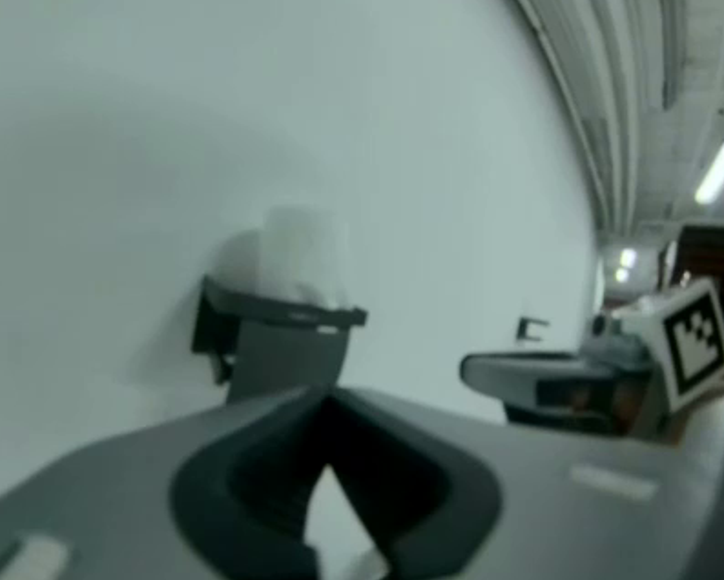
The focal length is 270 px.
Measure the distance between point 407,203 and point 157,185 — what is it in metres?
0.40

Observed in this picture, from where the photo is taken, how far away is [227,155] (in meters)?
0.27

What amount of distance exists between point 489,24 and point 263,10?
2.961 feet

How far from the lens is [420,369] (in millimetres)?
607

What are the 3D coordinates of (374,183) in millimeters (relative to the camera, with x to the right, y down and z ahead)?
(24, -173, 427)

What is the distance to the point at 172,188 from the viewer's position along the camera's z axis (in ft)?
0.78

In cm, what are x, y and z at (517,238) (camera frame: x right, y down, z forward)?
(54.3, -16.8, 90.2)

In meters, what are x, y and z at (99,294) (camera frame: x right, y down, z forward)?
(-0.264, 0.014, 0.208)

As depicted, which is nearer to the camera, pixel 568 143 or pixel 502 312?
pixel 502 312

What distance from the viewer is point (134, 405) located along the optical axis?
0.809ft

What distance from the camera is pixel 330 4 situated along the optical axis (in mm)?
303

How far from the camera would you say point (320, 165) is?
35.4 cm

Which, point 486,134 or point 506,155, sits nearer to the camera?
point 486,134

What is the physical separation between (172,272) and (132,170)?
119mm

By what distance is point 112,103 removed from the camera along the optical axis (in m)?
0.17

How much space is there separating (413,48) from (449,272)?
49.1 cm

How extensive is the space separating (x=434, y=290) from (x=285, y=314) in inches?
16.16

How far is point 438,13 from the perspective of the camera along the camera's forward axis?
18.96 inches

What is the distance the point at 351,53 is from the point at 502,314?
865mm

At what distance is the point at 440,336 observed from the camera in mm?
639

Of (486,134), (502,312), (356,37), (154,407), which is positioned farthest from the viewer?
(502,312)

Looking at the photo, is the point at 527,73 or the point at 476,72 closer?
the point at 476,72

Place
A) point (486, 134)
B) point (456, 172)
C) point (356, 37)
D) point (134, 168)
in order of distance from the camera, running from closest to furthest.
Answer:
point (134, 168) → point (356, 37) → point (456, 172) → point (486, 134)
